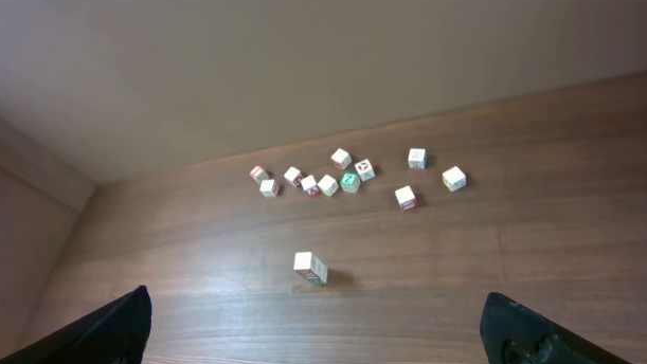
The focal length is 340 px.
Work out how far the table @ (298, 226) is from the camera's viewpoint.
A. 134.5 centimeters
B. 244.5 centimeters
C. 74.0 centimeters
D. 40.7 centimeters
C. 74.0 centimeters
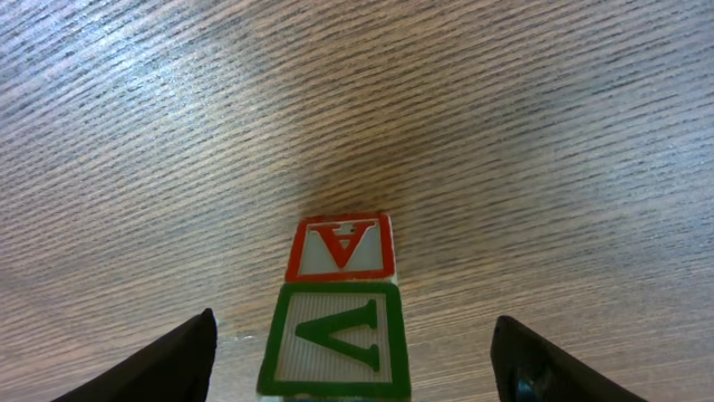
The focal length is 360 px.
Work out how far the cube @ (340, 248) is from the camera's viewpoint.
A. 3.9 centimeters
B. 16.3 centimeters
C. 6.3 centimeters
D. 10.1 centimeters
D. 10.1 centimeters
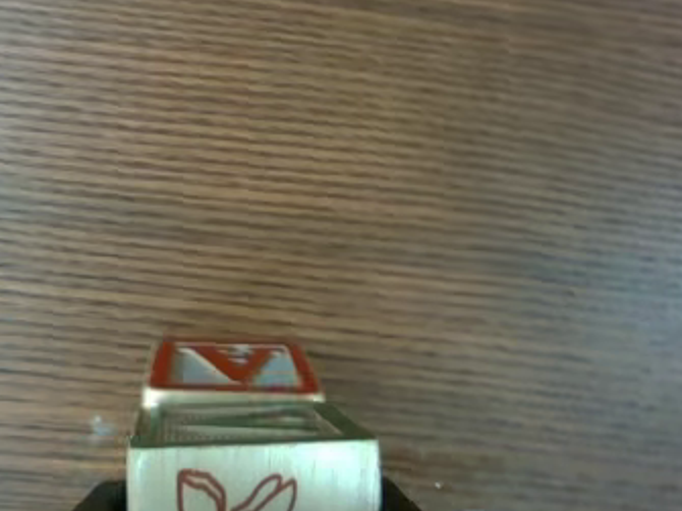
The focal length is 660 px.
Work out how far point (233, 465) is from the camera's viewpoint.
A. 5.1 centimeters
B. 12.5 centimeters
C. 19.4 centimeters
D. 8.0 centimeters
D. 8.0 centimeters
